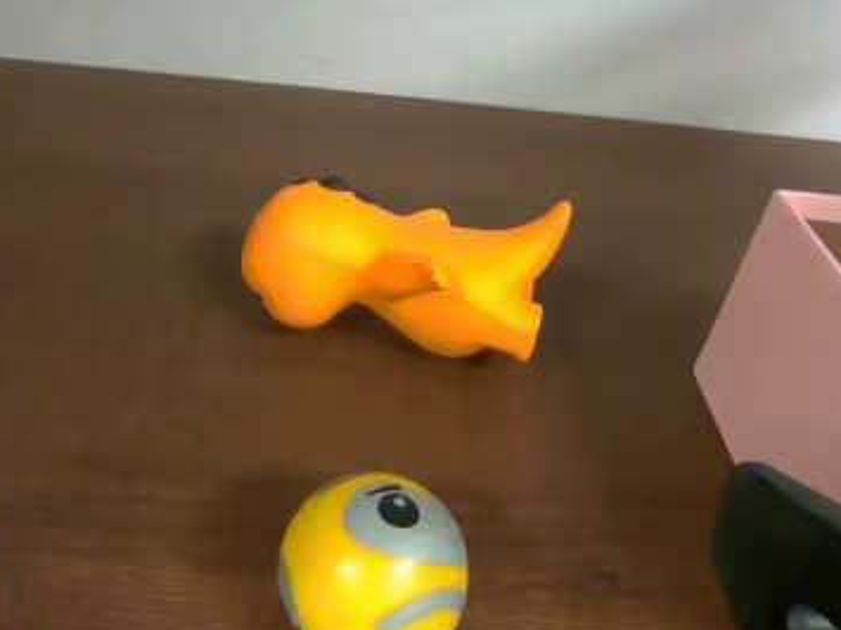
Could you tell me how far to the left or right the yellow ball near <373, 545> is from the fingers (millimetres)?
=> right by 5
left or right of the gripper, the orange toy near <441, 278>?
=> right
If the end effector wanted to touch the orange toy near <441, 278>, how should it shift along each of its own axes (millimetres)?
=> right by 34 / down by 85 / forward by 210
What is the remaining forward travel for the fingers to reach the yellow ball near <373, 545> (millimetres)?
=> 88
